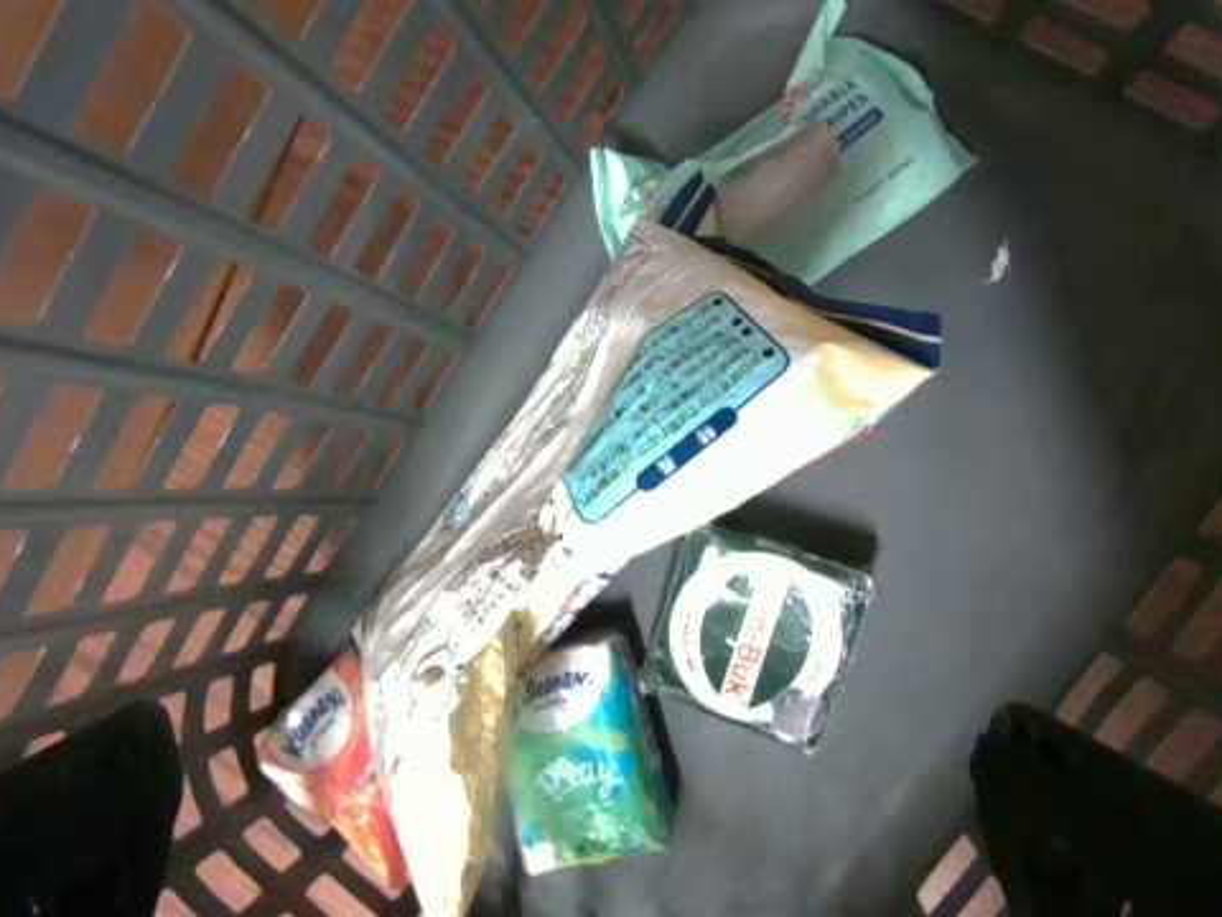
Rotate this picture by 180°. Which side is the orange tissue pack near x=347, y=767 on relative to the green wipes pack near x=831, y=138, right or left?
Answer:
Right
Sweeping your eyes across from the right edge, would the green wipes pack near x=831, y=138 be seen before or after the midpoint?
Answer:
Before
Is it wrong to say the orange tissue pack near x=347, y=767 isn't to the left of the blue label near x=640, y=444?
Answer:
Yes
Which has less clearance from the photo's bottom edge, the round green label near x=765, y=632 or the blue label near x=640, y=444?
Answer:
The round green label
